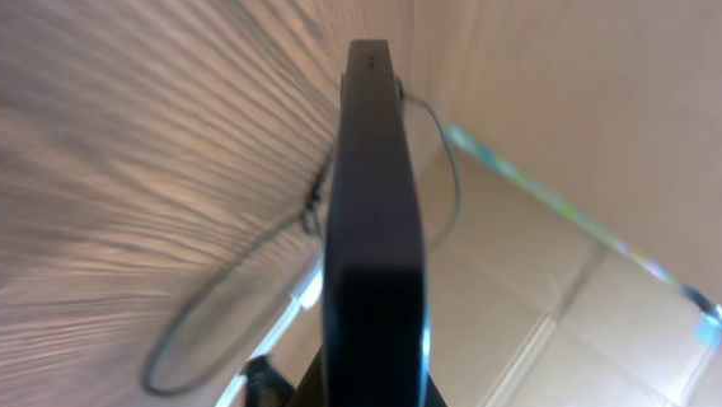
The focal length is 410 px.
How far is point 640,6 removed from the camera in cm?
39.9

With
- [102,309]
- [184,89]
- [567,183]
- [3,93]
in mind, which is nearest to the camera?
[3,93]

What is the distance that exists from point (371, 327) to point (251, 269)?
354 mm

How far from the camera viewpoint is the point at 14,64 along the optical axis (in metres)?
0.12

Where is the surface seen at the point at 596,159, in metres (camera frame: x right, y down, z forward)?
(0.404, -0.075, 0.692)

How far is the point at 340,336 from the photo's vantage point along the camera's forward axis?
5.6 centimetres

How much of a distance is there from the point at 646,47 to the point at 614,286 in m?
0.68

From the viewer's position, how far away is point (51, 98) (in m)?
0.14

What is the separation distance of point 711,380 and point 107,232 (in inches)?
47.41

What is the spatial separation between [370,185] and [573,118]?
0.67m

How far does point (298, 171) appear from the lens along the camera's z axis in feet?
1.14

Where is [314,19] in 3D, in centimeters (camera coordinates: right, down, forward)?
(-2.6, -10.4, 23.5)

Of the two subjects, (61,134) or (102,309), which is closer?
(61,134)

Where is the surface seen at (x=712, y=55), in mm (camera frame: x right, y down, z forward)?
(348, -147, 395)

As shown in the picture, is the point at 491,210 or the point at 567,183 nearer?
the point at 567,183

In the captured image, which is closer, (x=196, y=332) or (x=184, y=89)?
(x=184, y=89)

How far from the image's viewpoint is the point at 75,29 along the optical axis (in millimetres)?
130

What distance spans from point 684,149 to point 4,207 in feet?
2.23

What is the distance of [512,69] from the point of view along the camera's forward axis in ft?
2.03

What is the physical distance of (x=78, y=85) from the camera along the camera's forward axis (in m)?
0.14

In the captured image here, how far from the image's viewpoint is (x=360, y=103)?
0.307 ft

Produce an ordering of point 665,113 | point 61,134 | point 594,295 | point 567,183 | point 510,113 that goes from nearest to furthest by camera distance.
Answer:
1. point 61,134
2. point 665,113
3. point 510,113
4. point 567,183
5. point 594,295

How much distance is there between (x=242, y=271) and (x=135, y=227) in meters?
0.17
